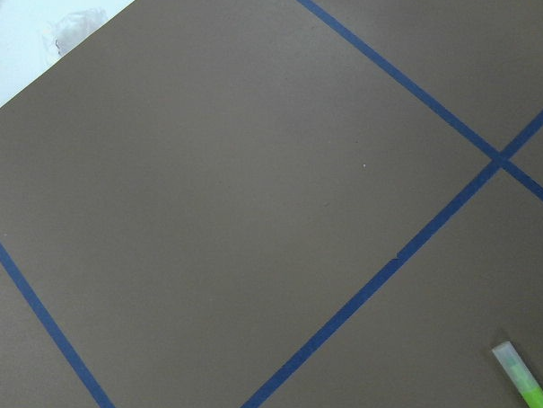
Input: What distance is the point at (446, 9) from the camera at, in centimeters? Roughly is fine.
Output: About 43 cm.
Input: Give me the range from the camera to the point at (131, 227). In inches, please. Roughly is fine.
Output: About 16 in.
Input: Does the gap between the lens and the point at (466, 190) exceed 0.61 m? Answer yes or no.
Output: No.
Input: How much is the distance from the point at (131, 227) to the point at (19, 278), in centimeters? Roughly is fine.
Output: About 12 cm.
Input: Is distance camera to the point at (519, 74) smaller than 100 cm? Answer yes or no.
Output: Yes.
